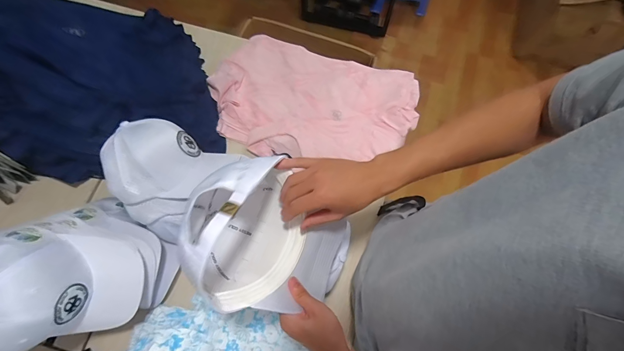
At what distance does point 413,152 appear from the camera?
414 millimetres

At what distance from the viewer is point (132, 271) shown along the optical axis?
0.561 meters

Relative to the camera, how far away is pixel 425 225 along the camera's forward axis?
0.386 metres

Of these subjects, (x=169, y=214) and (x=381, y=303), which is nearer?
(x=381, y=303)

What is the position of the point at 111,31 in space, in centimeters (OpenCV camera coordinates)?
(-46.5, -33.3, 71.0)

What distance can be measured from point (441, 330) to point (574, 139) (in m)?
0.211

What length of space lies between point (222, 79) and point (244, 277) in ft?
1.790

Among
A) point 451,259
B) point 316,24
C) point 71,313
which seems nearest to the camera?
point 451,259

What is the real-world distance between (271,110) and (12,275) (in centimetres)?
56.0

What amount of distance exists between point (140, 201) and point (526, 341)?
1.902 ft

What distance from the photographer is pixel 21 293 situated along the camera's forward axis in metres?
0.409

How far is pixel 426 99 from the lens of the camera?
1.683m

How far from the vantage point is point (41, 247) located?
0.463m

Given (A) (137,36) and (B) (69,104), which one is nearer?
(B) (69,104)

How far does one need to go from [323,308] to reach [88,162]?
0.609m

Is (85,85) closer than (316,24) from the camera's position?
Yes

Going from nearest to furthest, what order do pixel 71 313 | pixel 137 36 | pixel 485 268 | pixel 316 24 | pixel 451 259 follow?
pixel 485 268 < pixel 451 259 < pixel 71 313 < pixel 137 36 < pixel 316 24

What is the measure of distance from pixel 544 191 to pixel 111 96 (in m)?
0.766

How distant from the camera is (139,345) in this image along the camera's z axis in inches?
21.44

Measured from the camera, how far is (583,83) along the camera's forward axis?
0.311 metres

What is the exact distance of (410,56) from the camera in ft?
5.831

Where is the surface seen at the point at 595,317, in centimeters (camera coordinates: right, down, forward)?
(17.3, 8.7, 18.8)

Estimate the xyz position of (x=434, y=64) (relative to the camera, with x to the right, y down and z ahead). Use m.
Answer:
(0.695, -0.633, 1.745)
